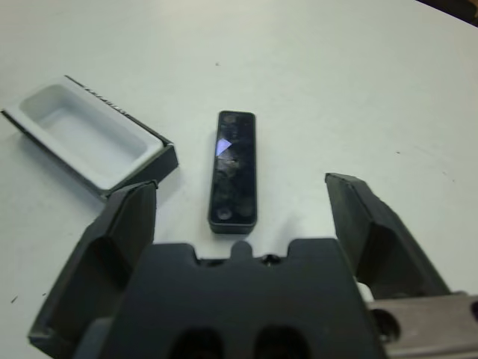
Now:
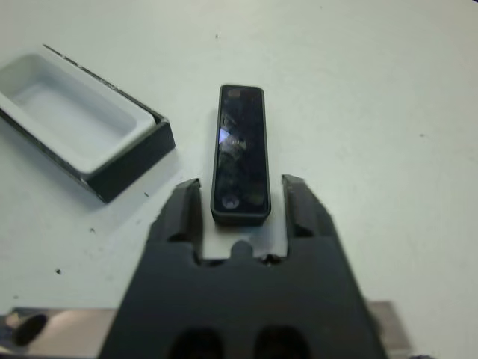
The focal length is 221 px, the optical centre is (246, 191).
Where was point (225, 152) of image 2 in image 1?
[221, 171]
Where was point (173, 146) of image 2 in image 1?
[177, 165]
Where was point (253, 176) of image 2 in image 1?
[243, 192]
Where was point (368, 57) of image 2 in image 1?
[353, 80]
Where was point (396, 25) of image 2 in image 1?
[382, 49]
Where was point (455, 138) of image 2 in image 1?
[430, 155]
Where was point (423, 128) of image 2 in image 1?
[400, 146]
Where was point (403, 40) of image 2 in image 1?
[388, 62]
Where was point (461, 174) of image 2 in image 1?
[433, 188]
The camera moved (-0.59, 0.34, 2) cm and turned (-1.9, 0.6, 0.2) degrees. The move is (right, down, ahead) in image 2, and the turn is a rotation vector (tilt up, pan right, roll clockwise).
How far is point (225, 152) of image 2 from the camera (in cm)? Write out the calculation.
In image 1: (221, 171)
Lens distortion: small
Without the rotation = (221, 171) rotated by (1.9, -0.6, -0.2) degrees = (218, 164)
Parallax in y = 164 − 152 = 12 px
Pixels from centre = 164 − 191 = -27 px
Depth = (focal length × move down − pixels from centre × move ahead) / parallax = (221 × 0.34 − (-27) × 2) / 12 = (75.14 − (-54)) / 12 = 129.14 / 12 = 10.8 cm
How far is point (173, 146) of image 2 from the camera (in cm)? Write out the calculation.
In image 1: (177, 165)
Lens distortion: small
Without the rotation = (177, 165) rotated by (1.9, -0.6, -0.2) degrees = (174, 158)
Parallax in y = 158 − 146 = 12 px
Pixels from centre = 158 − 191 = -33 px
Depth = (focal length × move down − pixels from centre × move ahead) / parallax = (221 × 0.34 − (-33) × 2) / 12 = (75.14 − (-66)) / 12 = 141.14 / 12 = 11.8 cm
